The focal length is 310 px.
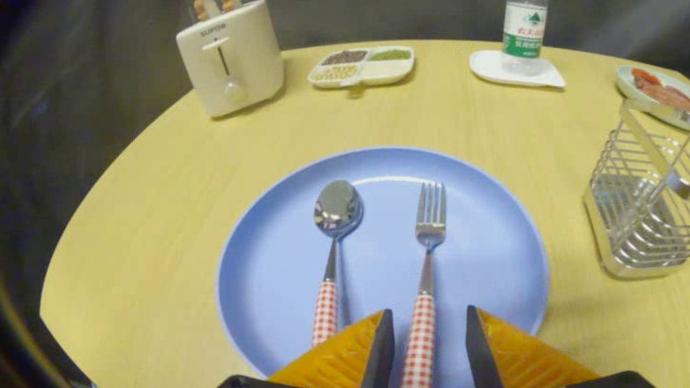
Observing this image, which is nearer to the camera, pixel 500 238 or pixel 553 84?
pixel 500 238

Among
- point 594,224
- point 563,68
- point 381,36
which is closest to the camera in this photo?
point 594,224

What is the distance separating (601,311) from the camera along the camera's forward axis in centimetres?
13.8

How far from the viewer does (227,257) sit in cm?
21.3

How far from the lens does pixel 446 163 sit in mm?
234

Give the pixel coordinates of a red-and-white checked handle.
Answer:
(326,312)

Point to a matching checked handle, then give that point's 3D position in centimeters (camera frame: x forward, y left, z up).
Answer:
(425, 303), at (15.5, -4.0, -6.9)

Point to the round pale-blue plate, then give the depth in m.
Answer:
(489, 257), 0.186 m

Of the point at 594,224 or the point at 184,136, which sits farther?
the point at 184,136

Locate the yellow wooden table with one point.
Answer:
(140, 247)

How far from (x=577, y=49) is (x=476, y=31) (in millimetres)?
242

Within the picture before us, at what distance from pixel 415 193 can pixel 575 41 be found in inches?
24.40

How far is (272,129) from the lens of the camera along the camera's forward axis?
1.271 feet

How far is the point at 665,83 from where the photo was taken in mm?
286

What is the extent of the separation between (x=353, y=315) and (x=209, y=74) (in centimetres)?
39.3

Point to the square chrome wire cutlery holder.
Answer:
(654, 205)

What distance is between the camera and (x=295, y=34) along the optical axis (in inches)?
26.03

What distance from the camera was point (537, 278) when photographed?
0.149 metres

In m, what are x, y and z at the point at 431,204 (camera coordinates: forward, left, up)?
(0.230, -0.066, -0.009)

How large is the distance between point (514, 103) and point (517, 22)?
151 mm

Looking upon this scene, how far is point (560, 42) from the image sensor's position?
482mm

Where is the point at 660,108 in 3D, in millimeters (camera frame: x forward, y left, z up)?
(121, -209, 73)

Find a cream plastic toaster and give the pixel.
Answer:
(229,57)
